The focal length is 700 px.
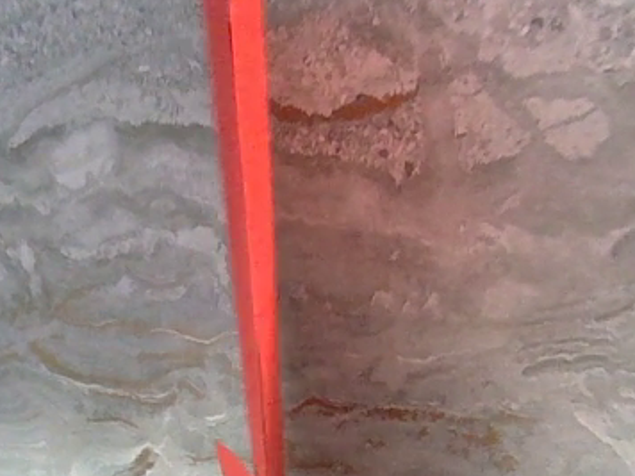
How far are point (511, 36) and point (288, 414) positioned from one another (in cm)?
10.2

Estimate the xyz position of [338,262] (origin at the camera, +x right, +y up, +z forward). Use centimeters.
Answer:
(0.5, -0.6, 16.9)

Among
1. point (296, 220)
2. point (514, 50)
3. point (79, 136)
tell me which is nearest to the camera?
point (514, 50)

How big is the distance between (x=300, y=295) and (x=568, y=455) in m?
0.071

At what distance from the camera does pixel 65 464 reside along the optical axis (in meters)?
0.207

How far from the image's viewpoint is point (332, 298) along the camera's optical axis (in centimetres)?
17.1

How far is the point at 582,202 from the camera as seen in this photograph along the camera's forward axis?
0.149 meters

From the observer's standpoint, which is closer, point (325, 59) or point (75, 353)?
point (325, 59)

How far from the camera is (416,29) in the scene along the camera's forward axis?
0.518ft

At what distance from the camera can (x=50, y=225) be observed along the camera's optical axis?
0.199 m

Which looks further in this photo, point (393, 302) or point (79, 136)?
point (79, 136)

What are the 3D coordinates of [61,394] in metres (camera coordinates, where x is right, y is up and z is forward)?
(-0.078, -0.048, 0.204)

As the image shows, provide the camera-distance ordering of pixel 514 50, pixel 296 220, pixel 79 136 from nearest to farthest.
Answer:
pixel 514 50, pixel 296 220, pixel 79 136

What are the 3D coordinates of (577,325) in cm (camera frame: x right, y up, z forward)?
(5.5, -1.9, 15.1)

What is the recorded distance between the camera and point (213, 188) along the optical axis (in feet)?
0.589

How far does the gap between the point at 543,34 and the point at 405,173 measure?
0.129 ft

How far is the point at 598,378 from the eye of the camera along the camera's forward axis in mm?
151

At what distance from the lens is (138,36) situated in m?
0.183

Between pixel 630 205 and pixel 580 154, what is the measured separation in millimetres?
14

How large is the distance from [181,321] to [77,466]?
0.063 m

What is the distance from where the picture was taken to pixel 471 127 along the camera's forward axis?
156 millimetres

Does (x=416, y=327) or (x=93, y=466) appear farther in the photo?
(x=93, y=466)

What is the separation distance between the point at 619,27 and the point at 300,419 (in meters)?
0.113
